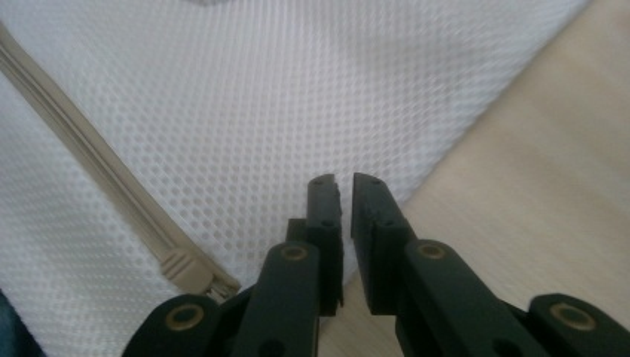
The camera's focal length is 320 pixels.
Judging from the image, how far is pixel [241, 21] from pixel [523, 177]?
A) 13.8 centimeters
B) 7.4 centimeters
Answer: A
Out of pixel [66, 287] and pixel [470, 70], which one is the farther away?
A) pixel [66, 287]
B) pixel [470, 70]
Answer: B
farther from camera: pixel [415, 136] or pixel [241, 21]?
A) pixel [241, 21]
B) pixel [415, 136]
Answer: A
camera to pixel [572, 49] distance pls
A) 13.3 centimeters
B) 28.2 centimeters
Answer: A
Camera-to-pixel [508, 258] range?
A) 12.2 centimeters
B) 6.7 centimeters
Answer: A
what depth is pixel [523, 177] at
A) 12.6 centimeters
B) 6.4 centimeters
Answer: A
